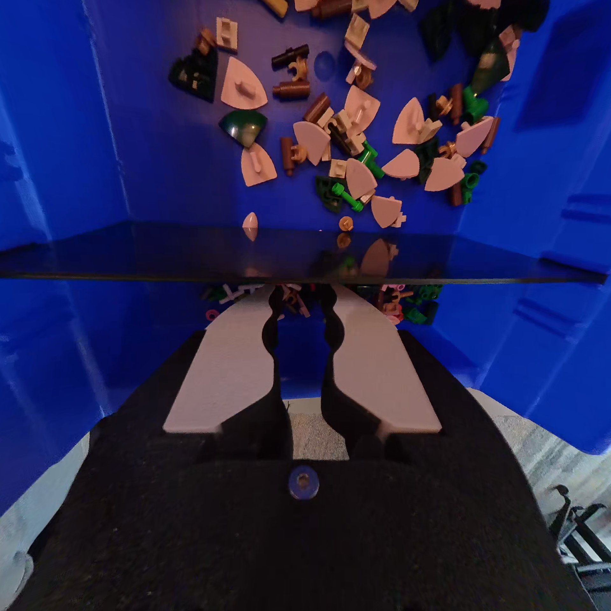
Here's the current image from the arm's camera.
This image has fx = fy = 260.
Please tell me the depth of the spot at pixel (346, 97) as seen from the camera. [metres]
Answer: 0.12 m
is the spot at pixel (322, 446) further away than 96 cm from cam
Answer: yes
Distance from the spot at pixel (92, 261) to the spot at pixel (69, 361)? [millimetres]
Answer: 48 mm
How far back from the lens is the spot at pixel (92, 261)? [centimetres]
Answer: 7 cm
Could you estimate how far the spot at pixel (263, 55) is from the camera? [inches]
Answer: 4 in
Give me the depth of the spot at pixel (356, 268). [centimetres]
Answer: 9 cm
